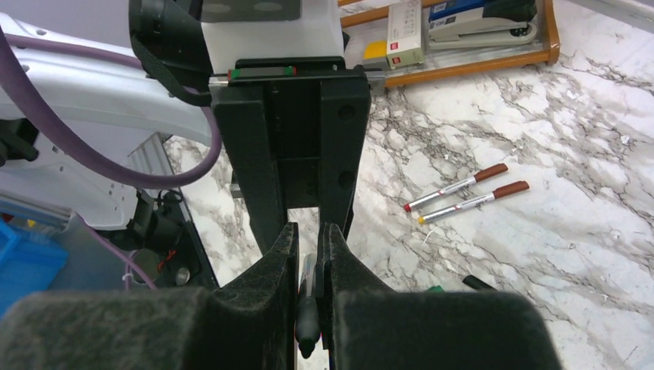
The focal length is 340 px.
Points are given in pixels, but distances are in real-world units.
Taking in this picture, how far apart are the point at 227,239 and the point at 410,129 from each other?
351mm

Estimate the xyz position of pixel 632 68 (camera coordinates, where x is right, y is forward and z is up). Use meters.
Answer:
(0.394, 0.429, 0.155)

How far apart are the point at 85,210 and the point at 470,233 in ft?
1.651

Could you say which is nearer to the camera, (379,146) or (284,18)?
(284,18)

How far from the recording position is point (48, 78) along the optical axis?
0.230 metres

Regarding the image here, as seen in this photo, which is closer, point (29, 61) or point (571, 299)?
point (29, 61)

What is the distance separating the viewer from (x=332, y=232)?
0.127 meters

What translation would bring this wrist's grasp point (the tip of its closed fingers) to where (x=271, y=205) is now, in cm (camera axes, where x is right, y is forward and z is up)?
(-2.0, 0.9, 1.0)

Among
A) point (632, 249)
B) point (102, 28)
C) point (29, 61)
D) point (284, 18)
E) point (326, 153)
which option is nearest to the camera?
point (284, 18)

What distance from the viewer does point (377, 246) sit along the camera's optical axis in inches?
18.24

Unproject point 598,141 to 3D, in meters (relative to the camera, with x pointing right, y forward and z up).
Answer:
(0.334, 0.409, 0.057)

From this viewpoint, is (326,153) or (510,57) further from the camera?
(510,57)

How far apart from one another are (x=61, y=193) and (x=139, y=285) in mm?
264

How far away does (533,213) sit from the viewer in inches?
15.95

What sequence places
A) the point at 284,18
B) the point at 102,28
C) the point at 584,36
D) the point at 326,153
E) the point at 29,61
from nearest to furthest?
the point at 284,18
the point at 326,153
the point at 29,61
the point at 584,36
the point at 102,28

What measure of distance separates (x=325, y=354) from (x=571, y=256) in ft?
1.375

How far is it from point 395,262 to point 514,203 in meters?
0.167

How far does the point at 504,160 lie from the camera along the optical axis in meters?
0.443

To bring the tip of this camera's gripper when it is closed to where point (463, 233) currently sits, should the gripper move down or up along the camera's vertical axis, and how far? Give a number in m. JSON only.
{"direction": "down", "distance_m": 0.040}

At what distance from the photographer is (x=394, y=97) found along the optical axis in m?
0.555

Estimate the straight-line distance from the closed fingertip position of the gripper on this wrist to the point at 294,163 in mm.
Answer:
40

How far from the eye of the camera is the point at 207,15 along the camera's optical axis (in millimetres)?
123

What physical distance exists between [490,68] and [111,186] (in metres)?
0.555

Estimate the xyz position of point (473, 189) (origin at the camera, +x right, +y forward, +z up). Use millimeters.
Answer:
(192, 444, -3)

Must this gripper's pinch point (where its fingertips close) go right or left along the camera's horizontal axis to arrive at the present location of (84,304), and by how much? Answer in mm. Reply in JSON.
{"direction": "left", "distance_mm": 18}

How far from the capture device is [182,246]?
23.25 inches

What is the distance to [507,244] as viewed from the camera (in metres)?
0.402
